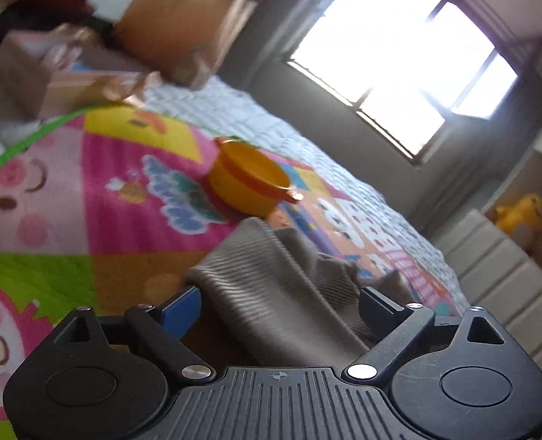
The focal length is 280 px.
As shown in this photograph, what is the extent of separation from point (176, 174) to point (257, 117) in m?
0.668

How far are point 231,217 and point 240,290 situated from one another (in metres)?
0.171

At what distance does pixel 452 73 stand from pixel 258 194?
2301mm

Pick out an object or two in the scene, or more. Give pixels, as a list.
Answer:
- opened box [52, 76]

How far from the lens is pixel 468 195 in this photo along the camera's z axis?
1.798 m

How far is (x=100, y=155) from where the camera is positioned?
26.9cm

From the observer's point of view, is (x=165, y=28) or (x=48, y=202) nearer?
(x=48, y=202)

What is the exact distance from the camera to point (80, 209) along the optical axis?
19.7 cm

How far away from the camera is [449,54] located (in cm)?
163.8

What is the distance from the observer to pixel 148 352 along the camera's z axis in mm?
70

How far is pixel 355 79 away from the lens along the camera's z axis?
1.903 metres

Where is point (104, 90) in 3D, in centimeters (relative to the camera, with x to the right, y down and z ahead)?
(-24.6, -19.0, 32.9)

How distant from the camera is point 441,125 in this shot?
1.874 m

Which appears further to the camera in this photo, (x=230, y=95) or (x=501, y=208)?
(x=501, y=208)

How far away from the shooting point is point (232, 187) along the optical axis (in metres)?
0.368

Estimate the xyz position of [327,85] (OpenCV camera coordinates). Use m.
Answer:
(0.423, -1.028, 1.936)

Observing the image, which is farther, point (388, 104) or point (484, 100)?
point (388, 104)

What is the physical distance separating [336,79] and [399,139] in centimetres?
68.6
